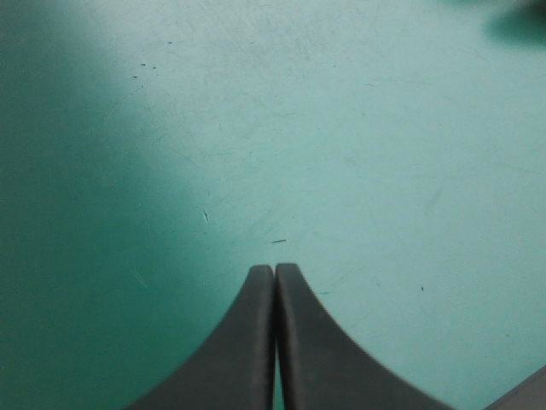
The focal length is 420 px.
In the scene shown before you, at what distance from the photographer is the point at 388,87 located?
305mm

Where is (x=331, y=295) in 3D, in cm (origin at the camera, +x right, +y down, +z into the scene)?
(3.5, 6.3, 24.0)

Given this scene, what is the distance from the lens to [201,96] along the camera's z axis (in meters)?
0.320

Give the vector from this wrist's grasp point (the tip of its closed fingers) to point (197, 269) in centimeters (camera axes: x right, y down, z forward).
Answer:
(-4.5, 2.0, 13.5)

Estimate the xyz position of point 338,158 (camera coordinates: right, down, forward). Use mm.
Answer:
(46, -17, 282)

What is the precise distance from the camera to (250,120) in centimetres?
30.5

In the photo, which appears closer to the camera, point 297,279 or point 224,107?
point 297,279

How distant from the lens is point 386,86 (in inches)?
12.03

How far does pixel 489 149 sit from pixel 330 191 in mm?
105

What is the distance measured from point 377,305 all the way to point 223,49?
227 millimetres

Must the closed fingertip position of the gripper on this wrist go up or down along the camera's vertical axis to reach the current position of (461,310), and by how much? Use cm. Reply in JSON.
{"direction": "down", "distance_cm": 3.7}

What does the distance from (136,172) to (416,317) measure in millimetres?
199

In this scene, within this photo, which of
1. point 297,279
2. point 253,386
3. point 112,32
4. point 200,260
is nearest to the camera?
point 253,386

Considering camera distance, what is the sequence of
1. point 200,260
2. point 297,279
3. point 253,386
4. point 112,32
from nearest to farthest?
1. point 253,386
2. point 297,279
3. point 200,260
4. point 112,32

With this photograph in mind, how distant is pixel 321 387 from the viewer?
6.3cm

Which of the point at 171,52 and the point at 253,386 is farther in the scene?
the point at 171,52

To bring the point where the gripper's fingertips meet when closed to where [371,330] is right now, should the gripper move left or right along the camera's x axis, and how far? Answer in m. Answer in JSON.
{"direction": "right", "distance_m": 0.053}

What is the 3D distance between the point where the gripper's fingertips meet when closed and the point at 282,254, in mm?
135

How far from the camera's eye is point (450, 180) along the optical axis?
266mm

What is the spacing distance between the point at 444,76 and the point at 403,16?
0.217 feet

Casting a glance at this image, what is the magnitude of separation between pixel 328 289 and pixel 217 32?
0.228m

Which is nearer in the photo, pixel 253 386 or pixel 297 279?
pixel 253 386

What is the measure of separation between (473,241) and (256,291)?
0.191 metres

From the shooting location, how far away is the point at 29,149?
31.1cm

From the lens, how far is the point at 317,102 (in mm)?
306

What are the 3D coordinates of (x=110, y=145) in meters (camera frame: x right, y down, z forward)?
(-0.115, -0.028, 0.305)

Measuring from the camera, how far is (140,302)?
248mm
